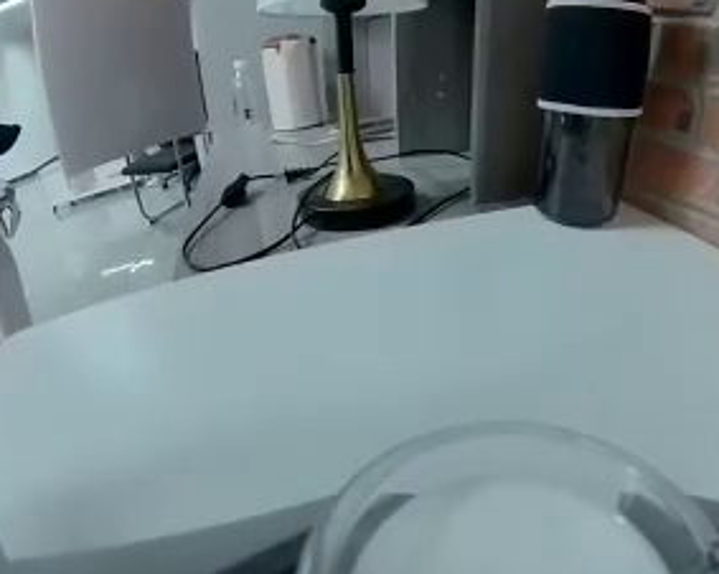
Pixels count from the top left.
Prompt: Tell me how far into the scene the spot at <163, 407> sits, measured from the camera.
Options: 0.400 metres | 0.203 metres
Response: 0.203 metres

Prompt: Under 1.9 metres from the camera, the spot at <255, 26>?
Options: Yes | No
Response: Yes

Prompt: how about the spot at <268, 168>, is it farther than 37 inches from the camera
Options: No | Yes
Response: No

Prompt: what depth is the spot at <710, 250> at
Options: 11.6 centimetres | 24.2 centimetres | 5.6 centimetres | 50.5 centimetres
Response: 24.2 centimetres

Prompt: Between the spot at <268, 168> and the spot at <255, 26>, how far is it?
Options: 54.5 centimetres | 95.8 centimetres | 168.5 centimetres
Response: 95.8 centimetres

